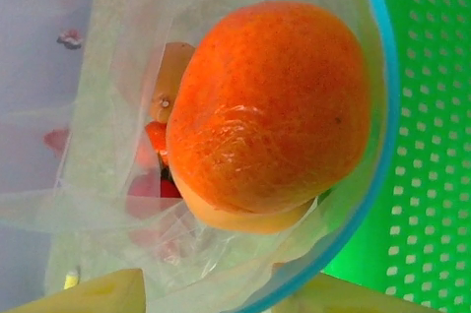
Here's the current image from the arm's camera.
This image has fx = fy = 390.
(1) how far forward along the gripper's axis is the green basket @ (432, 246) relative to the finger tips
A rough figure will do.
Solution: 5 centimetres
(2) Please say if the green basket @ (432, 246) is on the left or right of the tool.
Solution: right
